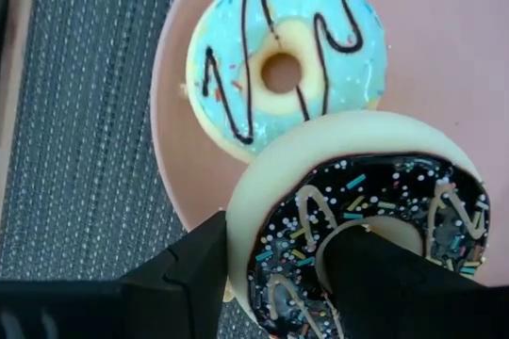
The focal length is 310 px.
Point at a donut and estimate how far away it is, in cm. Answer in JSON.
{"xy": [364, 169], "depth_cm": 8.0}
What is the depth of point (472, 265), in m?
0.092
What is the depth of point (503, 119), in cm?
12.9
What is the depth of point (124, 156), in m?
0.173
